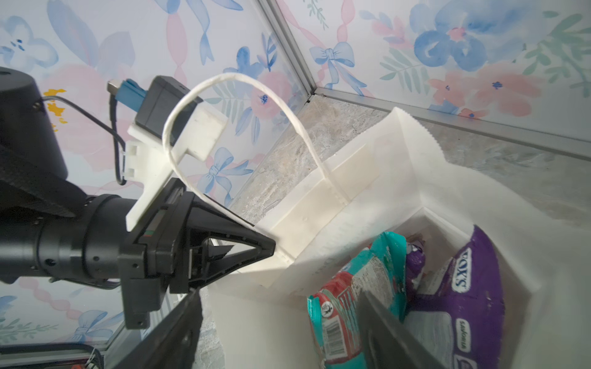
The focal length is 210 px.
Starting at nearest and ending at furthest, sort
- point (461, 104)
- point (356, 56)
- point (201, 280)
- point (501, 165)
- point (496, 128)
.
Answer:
point (201, 280), point (501, 165), point (496, 128), point (461, 104), point (356, 56)

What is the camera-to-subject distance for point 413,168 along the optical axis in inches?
7.34

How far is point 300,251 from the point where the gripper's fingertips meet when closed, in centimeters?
11.5

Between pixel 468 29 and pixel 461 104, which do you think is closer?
pixel 468 29

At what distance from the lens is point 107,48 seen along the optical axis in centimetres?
38.4

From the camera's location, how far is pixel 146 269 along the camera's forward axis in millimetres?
128

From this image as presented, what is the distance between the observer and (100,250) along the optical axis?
5.51 inches

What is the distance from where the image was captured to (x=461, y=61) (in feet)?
1.081

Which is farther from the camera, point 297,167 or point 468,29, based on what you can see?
point 297,167

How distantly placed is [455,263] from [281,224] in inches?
5.47

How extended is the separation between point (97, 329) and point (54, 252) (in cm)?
73.0

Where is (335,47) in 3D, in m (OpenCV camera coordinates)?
(0.131, -0.306, 0.491)

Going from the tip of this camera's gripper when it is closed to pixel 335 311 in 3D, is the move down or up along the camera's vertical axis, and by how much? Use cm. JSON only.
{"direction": "down", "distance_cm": 4.7}

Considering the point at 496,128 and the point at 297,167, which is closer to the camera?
the point at 496,128

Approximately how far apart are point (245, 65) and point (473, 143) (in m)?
0.522

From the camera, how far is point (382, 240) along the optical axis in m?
0.212

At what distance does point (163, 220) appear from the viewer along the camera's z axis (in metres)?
0.146

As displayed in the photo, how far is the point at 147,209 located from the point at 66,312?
0.686 meters

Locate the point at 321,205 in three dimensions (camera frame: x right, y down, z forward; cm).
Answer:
(3.8, 1.8, 19.3)

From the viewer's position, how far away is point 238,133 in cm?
61.8

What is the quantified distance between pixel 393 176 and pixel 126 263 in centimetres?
21.4

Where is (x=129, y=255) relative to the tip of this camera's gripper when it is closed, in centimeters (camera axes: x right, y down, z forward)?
(-8.6, -1.2, 2.6)

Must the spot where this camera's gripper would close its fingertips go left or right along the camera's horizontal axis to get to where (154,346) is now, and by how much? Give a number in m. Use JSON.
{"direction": "left", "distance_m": 0.033}

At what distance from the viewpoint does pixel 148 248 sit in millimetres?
126

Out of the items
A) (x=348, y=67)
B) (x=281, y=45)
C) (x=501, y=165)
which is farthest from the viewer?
(x=281, y=45)

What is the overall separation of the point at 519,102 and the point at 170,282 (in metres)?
0.516

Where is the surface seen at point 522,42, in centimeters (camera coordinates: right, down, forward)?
(31.3, -17.2, 26.7)
